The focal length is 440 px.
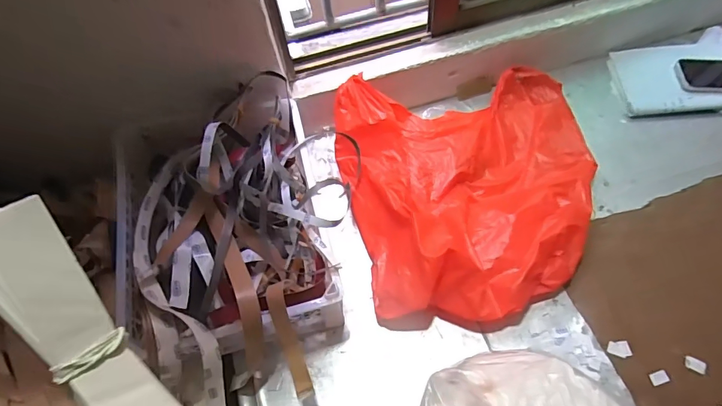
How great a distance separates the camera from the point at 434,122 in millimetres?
824

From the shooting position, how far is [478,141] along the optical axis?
804 mm

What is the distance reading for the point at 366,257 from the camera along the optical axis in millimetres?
746

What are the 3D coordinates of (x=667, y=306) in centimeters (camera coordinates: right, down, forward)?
(45.5, 15.4, 65.2)

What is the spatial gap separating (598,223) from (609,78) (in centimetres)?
34.2

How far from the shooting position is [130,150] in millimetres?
710

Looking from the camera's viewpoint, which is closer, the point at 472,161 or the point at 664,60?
the point at 472,161

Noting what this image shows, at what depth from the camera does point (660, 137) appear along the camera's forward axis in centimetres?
83.0

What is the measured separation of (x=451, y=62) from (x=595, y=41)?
0.316m

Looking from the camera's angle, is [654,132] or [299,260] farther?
[654,132]

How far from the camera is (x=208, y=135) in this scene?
24.22 inches

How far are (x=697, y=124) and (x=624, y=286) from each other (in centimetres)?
39.6

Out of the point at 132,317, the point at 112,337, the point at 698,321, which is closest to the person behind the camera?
the point at 112,337

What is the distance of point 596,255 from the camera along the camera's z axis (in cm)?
71.5

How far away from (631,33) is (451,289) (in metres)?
0.699

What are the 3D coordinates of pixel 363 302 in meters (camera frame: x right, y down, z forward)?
(0.004, 0.160, 0.709)

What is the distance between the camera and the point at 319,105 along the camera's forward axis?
2.882ft

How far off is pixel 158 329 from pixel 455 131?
1.909 ft

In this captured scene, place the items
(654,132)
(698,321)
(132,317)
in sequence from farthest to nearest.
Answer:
(654,132)
(698,321)
(132,317)

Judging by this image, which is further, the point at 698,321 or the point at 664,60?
the point at 664,60

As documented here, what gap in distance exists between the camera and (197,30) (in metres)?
0.637

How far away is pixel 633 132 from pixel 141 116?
0.898 meters

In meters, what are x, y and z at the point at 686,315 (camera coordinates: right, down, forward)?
(0.477, 0.165, 0.644)
